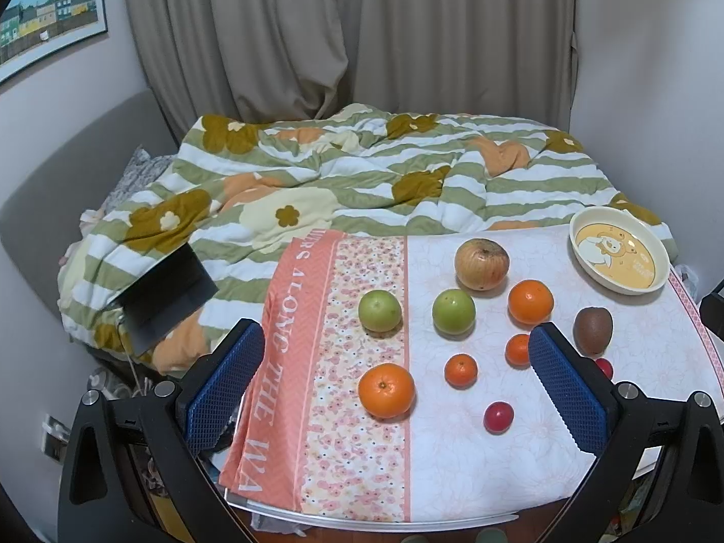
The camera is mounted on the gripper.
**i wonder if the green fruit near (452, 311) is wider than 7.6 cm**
No

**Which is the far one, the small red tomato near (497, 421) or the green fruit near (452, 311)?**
Looks like the green fruit.

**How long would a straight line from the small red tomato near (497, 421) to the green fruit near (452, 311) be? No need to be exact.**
Just about 0.14 m.

